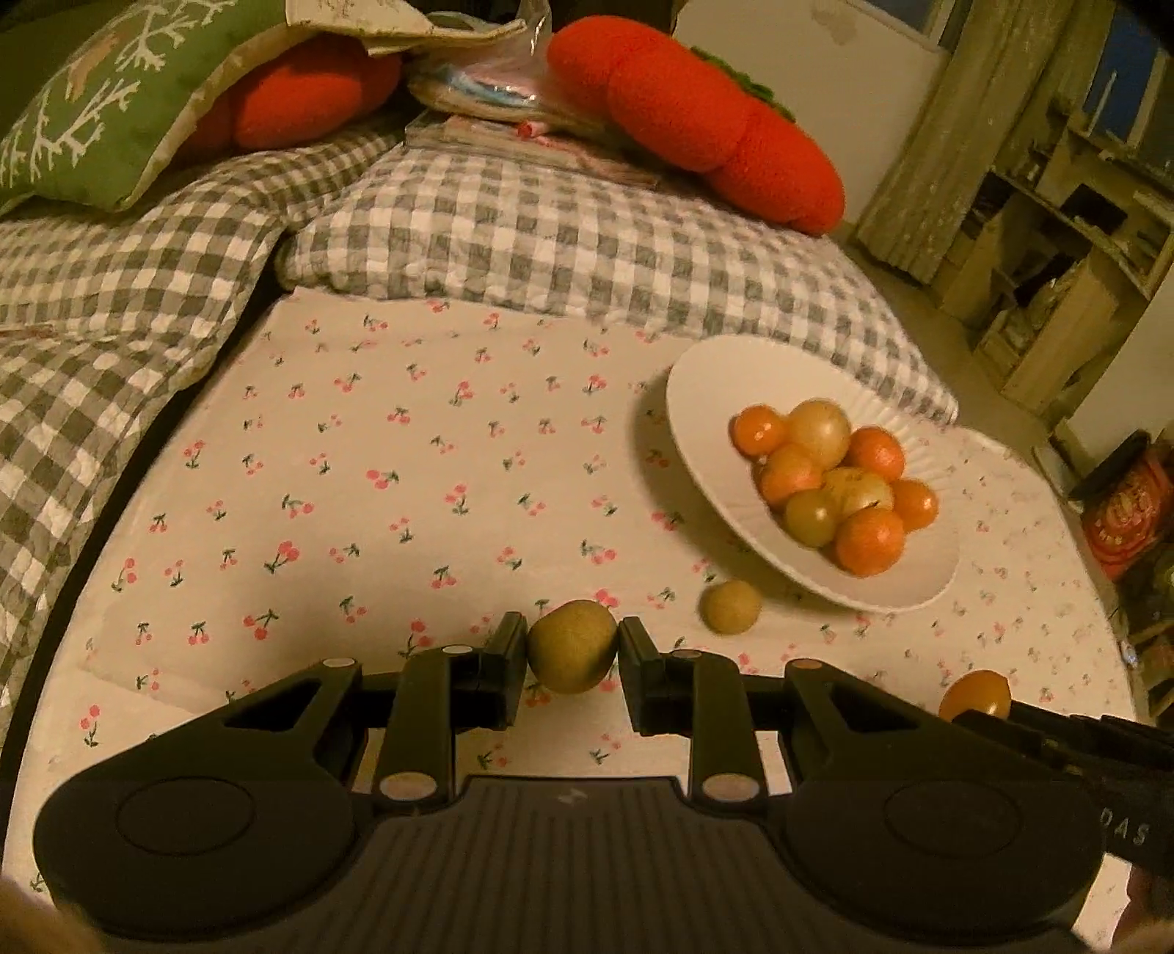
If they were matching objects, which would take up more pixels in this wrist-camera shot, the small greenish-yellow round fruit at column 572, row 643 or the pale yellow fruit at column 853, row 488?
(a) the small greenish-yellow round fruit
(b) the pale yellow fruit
(a)
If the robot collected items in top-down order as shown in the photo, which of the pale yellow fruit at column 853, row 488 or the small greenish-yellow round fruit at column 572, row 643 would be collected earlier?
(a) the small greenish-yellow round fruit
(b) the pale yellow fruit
(b)
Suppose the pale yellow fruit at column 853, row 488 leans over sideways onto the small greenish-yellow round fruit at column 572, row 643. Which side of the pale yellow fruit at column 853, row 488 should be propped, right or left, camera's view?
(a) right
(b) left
(b)
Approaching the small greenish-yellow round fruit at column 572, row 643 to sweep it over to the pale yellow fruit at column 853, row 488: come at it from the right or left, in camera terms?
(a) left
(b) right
(a)
